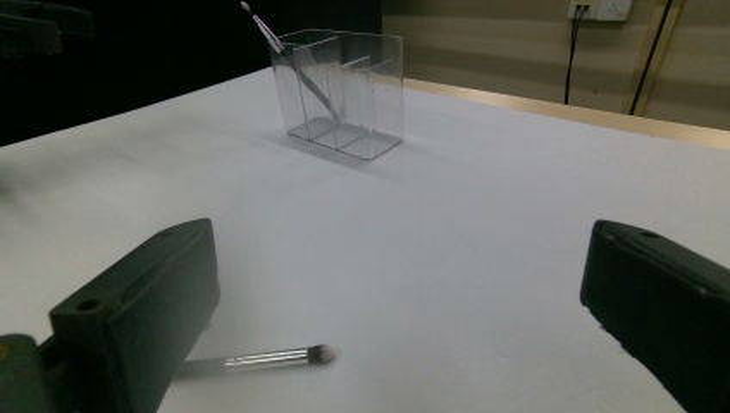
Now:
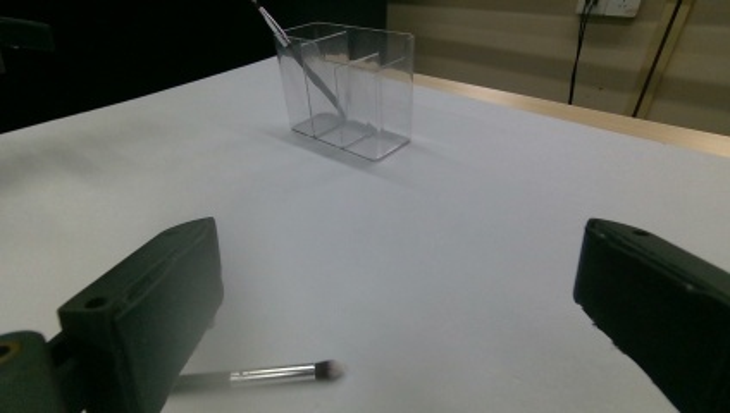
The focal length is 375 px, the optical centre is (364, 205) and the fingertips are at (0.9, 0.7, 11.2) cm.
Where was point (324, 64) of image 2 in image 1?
[316, 68]
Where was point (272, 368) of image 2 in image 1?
[266, 353]
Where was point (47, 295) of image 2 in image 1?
[48, 293]
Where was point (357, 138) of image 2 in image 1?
[350, 140]
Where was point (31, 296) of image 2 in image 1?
[33, 295]
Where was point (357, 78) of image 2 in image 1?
[349, 81]
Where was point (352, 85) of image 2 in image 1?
[344, 88]
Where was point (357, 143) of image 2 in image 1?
[350, 144]
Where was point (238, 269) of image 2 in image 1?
[234, 265]
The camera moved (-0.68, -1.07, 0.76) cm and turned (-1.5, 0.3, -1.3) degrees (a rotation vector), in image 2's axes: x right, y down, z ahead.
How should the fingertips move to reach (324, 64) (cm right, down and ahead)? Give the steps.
Same point in image 1: (316, 68)
Lens distortion: small
Without the rotation = (316, 68) rotated by (1.5, -0.3, 1.3) degrees = (317, 56)
Parallax in y = 56 - 64 = -8 px, too small to triangulate
Estimated depth ≈ 32.6 cm
Right of the camera = (x - centre x) × depth / focal length = (324 - 364) × 32.6 / 375 = -3.5 cm
Down from the camera = (y - centre y) × depth / focal length = (64 - 205) × 32.6 / 375 = -12.3 cm
Offset = (right, down, depth) - fingertips = (-3.5, -12.3, 32.6) - (0.9, 0.7, 11.2) = (-4.4, -13.0, 21.4) cm
Between the fingers? no
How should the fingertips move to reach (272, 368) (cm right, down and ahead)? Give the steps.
Same point in image 1: (266, 353)
Lens distortion: small
Without the rotation = (266, 353) rotated by (1.5, -0.3, 1.3) degrees = (262, 340)
Parallax in y = 340 - 368 = -28 px
Pixels from centre = 340 - 205 = 135 px
Depth = (focal length × move down - pixels from centre × move ahead) / parallax = (375 × (-1.07) - 135 × 0.76) / (-28) = (-401.25 - 102.6) / (-28) = -503.85 / (-28) = 18.0 cm
Right of the camera = (x - centre x) × depth / focal length = (272 - 364) × 18.0 / 375 = -4.4 cm
Down from the camera = (y - centre y) × depth / focal length = (368 - 205) × 18.0 / 375 = 7.8 cm
Offset = (right, down, depth) - fingertips = (-4.4, 7.8, 18.0) - (0.9, 0.7, 11.2) = (-5.3, 7.1, 6.8) cm
Between the fingers? no
